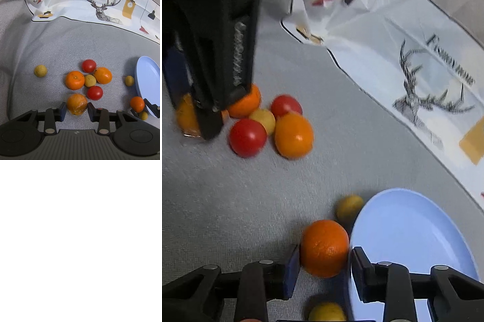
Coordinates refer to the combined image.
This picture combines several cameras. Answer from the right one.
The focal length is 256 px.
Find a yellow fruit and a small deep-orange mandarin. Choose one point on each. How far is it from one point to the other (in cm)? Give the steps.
Yellow fruit: at (327, 313), depth ≈ 14.9 cm
Small deep-orange mandarin: at (325, 248), depth ≈ 13.2 cm
Difference in the image plane ≈ 4.7 cm
Depth difference = 14.9 - 13.2 = 1.7 cm
Straight-line distance = √(difference in the image plane² + depth difference²) = √(4.7² + 1.7²) = 5.0 cm
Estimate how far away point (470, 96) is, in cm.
43.3
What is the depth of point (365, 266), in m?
0.106
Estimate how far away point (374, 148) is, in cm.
31.0
